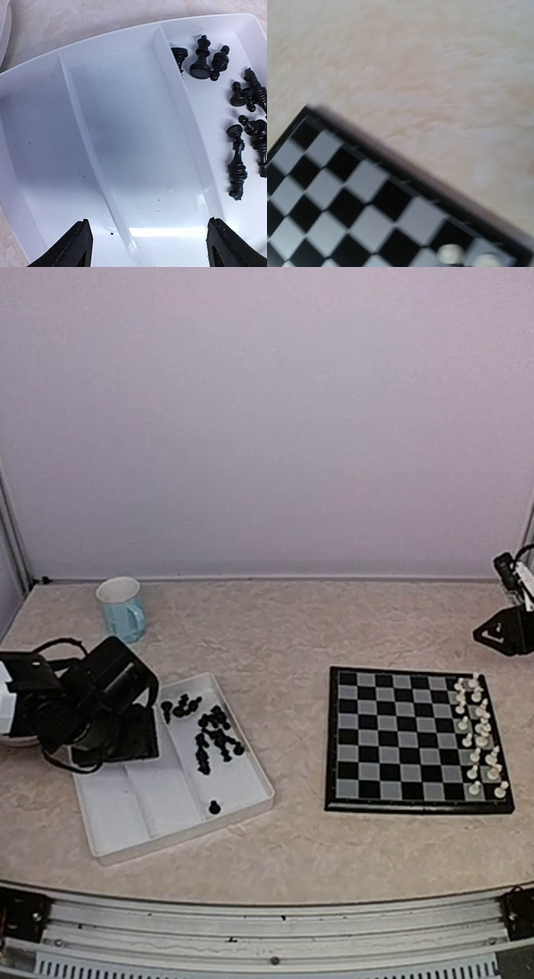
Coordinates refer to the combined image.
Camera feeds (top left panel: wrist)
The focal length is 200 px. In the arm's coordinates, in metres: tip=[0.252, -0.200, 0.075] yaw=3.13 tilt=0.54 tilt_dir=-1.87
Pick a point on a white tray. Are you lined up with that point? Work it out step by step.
White tray: pixel (134, 139)
Spot straight below the gripper: (134, 198)
Error right in the image ≈ 0.000 m
Error up in the image ≈ 0.050 m
Image right, in the arm's axes = (cos(yaw), sin(yaw)) = (cos(3.13), sin(3.13)) = (-1.000, 0.012)
Image up, in the arm's axes = (-sin(yaw), cos(yaw)) = (-0.012, -1.000)
Move = error right × image right + error up × image up = 0.000 × (-1.000, 0.012) + 0.050 × (-0.012, -1.000) = (-0.001, -0.050) m
Goal = tip + move = (0.252, -0.200) + (-0.001, -0.050) = (0.251, -0.250) m
Distance to move = √((-0.001)² + (-0.050)²) = 0.050 m
Lined up (within 0.02 m)? 0.050 ≥ 0.02, so no
